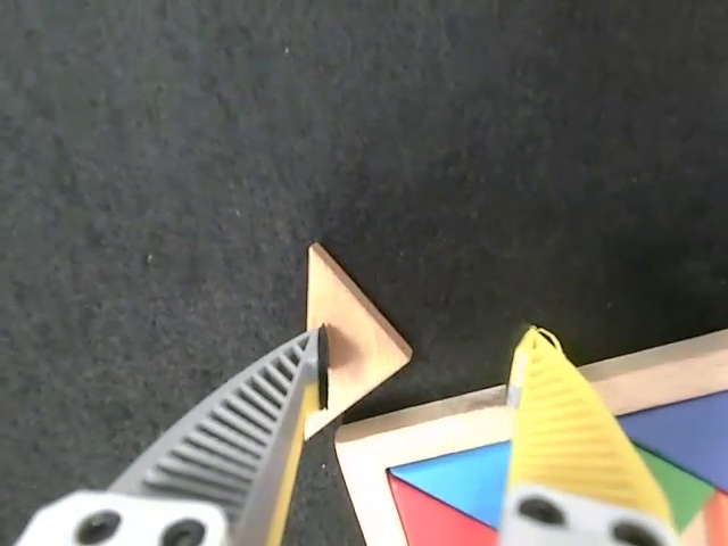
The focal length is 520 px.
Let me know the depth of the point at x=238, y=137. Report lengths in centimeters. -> 11.4 centimeters
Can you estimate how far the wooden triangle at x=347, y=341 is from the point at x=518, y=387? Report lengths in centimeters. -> 3.9 centimeters
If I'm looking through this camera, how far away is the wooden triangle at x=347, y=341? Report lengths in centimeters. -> 12.3 centimeters
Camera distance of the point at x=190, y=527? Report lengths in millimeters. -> 70 millimeters
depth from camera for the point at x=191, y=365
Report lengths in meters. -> 0.126 meters
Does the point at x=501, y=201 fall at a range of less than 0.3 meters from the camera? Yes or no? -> yes
